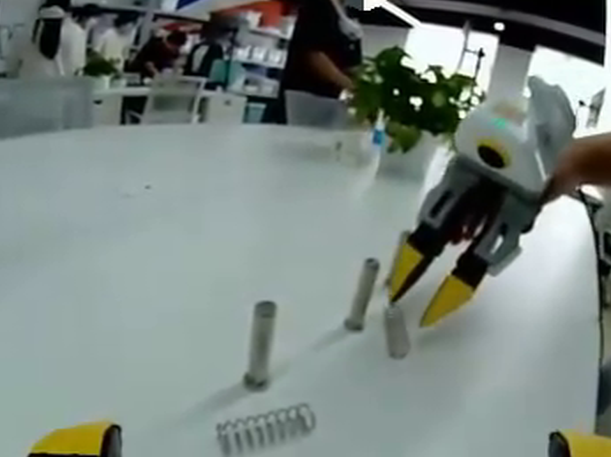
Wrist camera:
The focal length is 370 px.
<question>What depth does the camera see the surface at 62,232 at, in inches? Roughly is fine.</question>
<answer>14</answer>
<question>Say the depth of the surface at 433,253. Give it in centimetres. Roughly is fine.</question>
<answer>28</answer>
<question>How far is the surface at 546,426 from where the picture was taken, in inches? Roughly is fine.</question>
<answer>8</answer>
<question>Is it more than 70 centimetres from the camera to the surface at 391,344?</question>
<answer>no</answer>
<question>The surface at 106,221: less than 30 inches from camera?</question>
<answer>yes</answer>
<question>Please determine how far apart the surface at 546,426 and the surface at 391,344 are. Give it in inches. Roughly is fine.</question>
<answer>5</answer>
